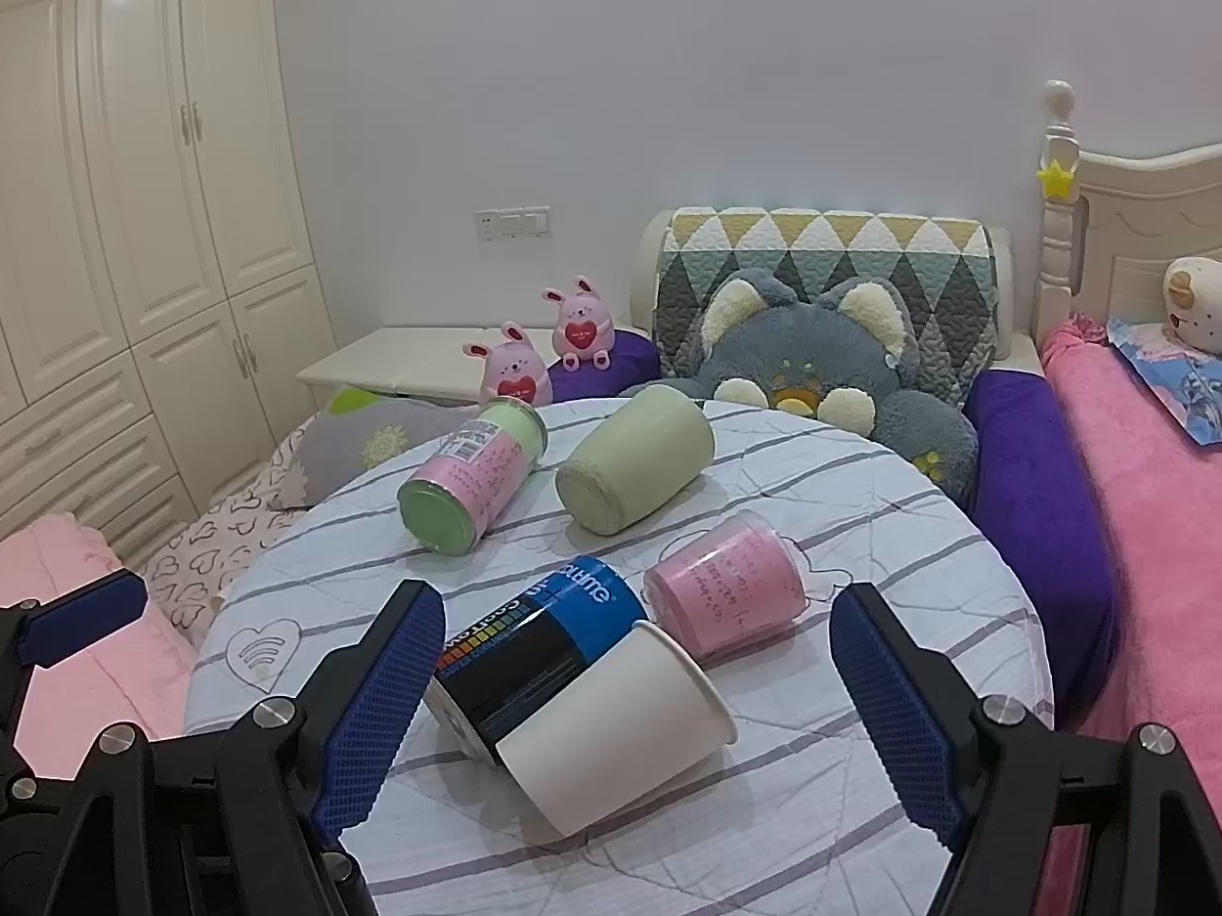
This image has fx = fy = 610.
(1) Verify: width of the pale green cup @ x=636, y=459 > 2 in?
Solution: yes
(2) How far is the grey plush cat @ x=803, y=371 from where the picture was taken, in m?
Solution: 0.917
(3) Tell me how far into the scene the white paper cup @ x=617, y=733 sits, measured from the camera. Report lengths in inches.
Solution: 8.4
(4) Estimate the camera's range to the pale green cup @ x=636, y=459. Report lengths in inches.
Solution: 15.7
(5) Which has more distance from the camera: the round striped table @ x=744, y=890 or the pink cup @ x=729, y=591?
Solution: pink cup
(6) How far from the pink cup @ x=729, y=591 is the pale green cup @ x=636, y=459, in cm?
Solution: 13.6
